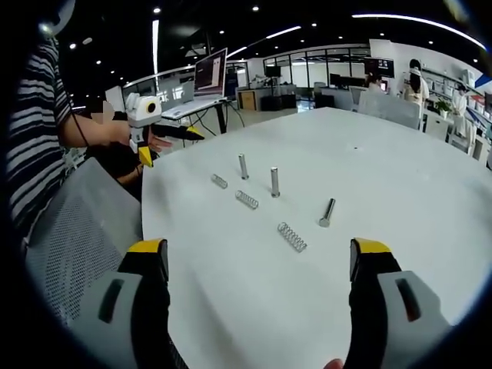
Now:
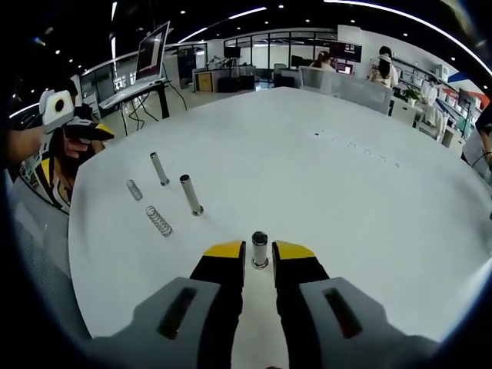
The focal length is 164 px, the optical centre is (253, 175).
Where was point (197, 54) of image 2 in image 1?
[238, 72]
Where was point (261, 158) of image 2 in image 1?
[316, 165]
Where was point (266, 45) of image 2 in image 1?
[304, 63]
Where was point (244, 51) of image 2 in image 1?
[283, 70]
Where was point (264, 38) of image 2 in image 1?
[301, 56]
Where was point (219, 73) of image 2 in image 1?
[262, 92]
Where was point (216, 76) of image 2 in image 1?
[259, 95]
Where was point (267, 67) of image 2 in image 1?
[307, 85]
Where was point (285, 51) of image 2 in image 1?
[322, 68]
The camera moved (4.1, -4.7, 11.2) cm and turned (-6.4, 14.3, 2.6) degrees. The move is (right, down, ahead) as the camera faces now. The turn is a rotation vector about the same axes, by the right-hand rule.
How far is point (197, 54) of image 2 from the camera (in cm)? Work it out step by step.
Match in image 1: (238, 72)
Lens distortion: too large to triangulate
Estimated depth ≈ 431.4 cm
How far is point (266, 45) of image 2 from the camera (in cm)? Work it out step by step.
Match in image 1: (304, 63)
Lens distortion: too large to triangulate
Estimated depth ≈ 422.5 cm
